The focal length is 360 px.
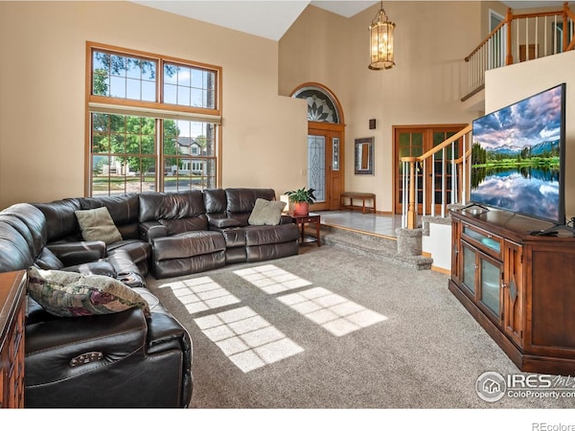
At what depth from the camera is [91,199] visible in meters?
4.47

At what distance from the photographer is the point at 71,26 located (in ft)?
15.8

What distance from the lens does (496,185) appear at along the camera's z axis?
117 inches

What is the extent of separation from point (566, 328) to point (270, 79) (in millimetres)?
5915

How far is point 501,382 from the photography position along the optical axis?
6.77ft

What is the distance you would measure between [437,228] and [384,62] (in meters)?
2.36

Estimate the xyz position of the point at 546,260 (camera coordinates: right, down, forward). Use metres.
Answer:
(1.53, 0.26, 2.10)

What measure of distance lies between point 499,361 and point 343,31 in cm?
831

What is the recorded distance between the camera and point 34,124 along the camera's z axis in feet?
15.1

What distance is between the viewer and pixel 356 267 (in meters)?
4.61

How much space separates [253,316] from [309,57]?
6.77 meters

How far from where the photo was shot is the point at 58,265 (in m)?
2.98

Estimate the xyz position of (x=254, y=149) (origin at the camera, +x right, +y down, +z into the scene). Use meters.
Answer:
(-0.61, -1.20, 6.53)

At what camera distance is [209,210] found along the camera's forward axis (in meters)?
5.37

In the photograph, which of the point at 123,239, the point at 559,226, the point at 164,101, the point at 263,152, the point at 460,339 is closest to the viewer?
the point at 559,226

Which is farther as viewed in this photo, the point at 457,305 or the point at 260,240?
the point at 260,240

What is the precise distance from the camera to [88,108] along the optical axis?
16.3 ft

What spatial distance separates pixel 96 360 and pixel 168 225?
350 cm

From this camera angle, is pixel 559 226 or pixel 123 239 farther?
pixel 123 239

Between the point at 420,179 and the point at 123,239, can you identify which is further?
the point at 420,179

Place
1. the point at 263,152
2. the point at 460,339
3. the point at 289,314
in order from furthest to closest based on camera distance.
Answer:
the point at 263,152, the point at 289,314, the point at 460,339

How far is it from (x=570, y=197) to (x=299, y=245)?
364cm

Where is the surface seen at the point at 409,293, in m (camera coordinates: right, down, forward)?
(1.24, 0.79, 3.62)
